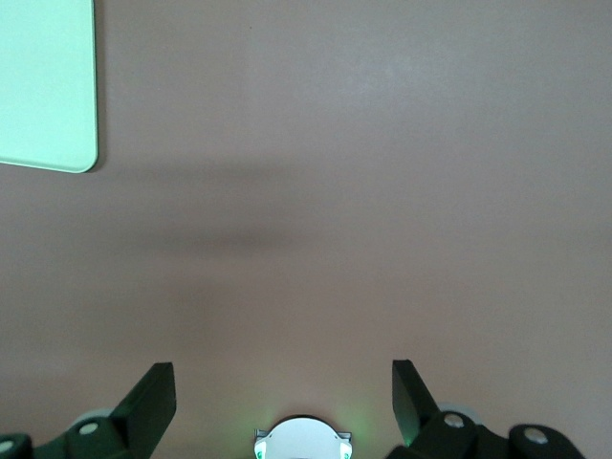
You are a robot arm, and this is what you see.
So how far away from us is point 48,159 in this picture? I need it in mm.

Roughly 556 millimeters.

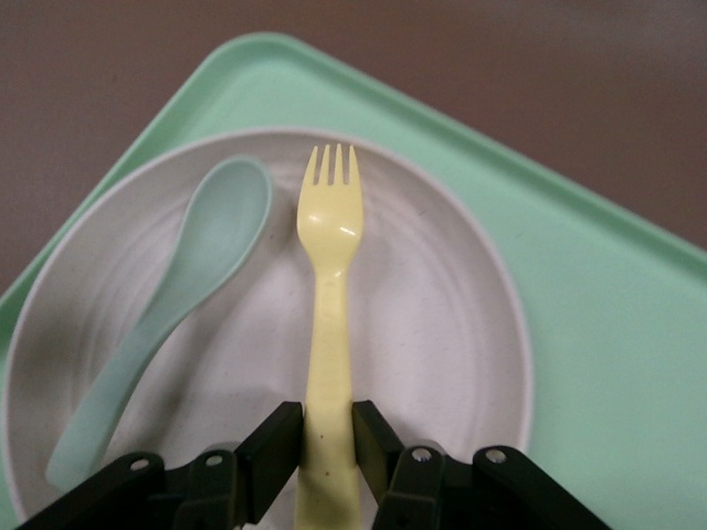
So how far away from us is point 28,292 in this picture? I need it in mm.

Roughly 188 millimeters.

